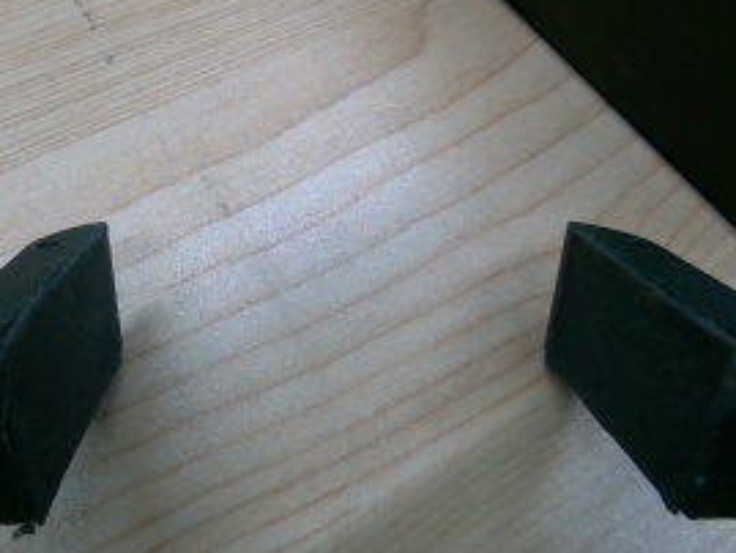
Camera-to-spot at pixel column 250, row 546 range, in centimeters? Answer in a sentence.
The depth of the spot at pixel column 250, row 546 is 8.7 cm.

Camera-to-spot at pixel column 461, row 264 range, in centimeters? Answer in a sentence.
The depth of the spot at pixel column 461, row 264 is 11.1 cm.

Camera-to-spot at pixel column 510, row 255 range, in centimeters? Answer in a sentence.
The depth of the spot at pixel column 510, row 255 is 11.4 cm.

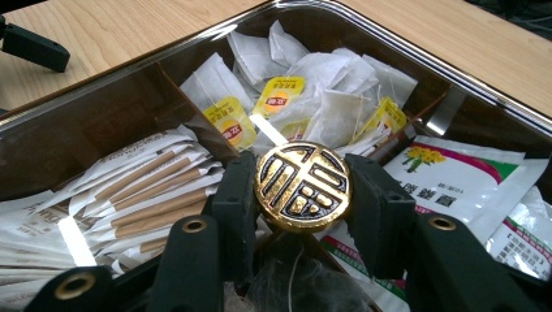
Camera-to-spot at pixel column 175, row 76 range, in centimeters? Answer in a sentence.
The depth of the spot at pixel column 175, row 76 is 17.9 cm.

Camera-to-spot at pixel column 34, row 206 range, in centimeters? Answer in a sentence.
The depth of the spot at pixel column 34, row 206 is 14.9 cm.

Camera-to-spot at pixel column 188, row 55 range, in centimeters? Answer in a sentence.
The depth of the spot at pixel column 188, row 55 is 17.6 cm.

